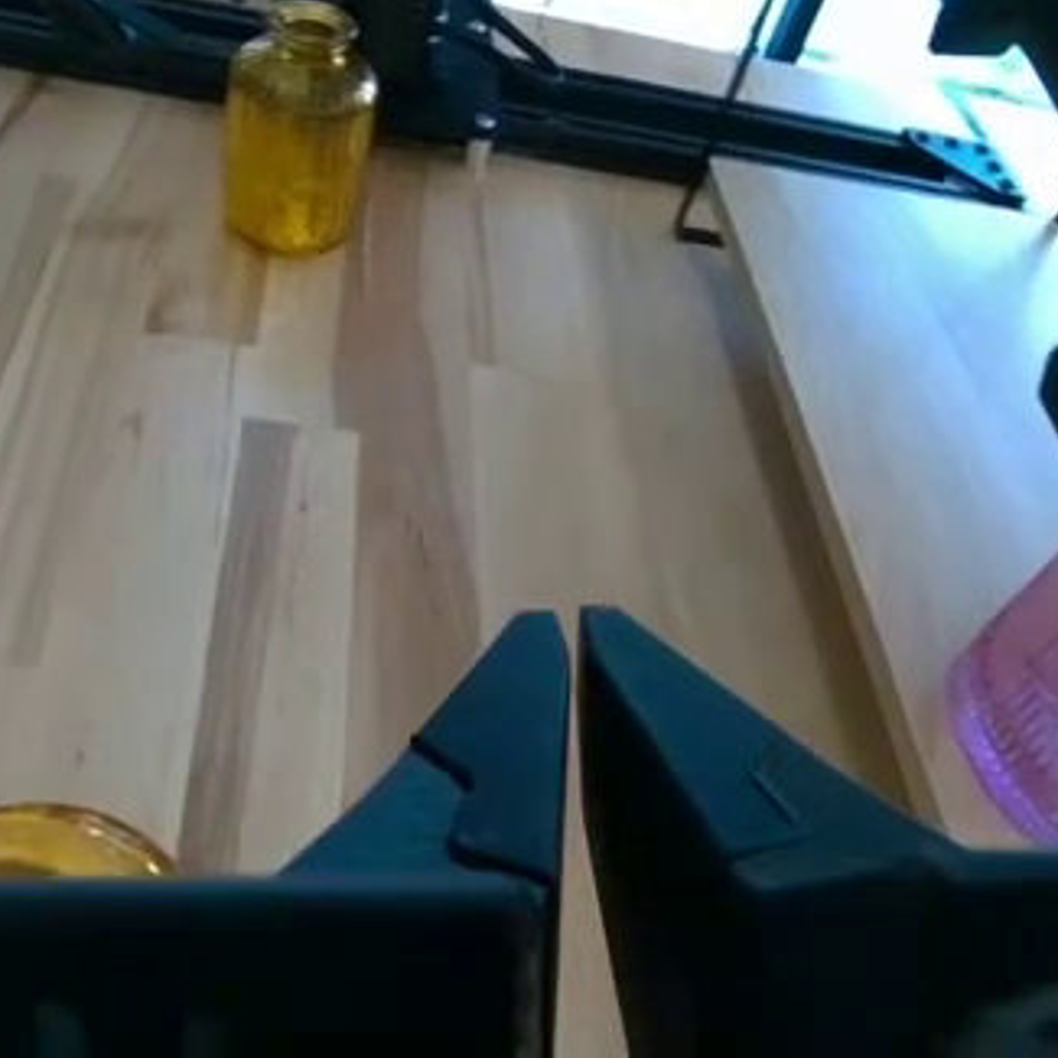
> For grasp planning: is the width of the yellow vase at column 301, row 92 less than 80 millimeters? Reply YES or NO.
YES.
> Centring the yellow vase horizontally in the frame: does it need to travel right or left?
Right.
